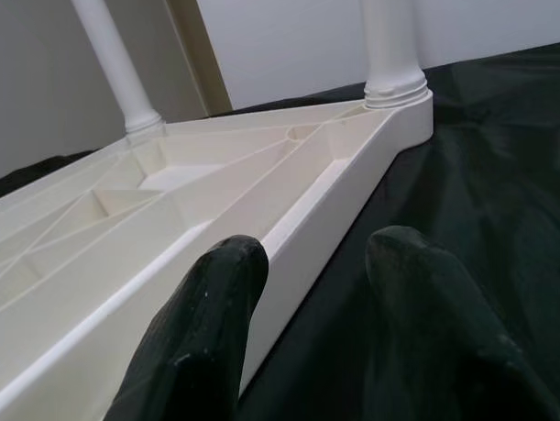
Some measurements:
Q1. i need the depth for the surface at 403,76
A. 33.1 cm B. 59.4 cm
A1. A.

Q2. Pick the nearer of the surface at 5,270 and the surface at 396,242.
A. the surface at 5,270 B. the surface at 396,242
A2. B.

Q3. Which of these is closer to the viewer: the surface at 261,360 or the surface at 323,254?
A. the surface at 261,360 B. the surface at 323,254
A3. A.

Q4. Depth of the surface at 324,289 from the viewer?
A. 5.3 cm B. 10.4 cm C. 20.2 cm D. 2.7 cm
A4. C.

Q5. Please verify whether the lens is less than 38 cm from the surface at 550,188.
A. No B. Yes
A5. B.

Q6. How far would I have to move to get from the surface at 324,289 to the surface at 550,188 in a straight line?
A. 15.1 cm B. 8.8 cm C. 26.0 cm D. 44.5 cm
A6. A.

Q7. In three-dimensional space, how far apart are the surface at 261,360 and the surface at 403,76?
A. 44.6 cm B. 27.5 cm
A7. B.

